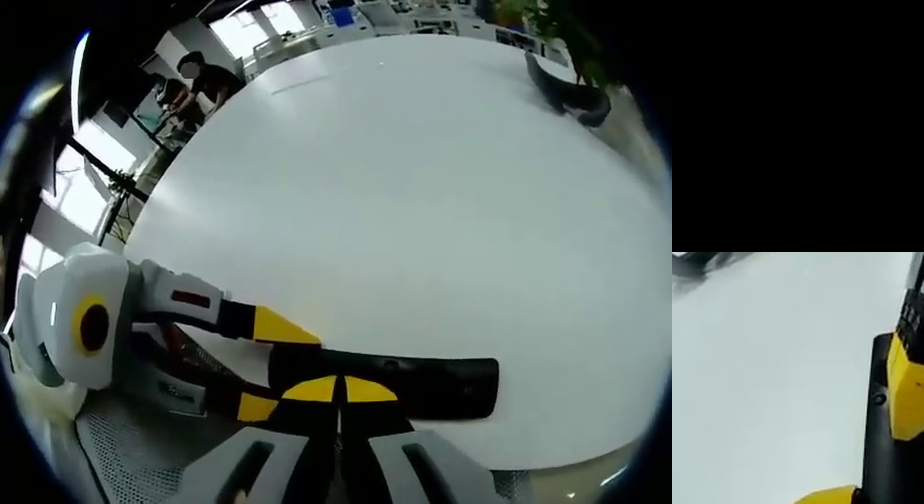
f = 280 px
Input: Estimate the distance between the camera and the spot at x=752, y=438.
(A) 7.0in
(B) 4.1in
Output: A
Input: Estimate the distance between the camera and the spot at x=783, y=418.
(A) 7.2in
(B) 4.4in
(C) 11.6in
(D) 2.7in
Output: A
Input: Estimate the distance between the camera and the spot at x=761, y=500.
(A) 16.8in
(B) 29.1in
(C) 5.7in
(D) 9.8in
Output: C
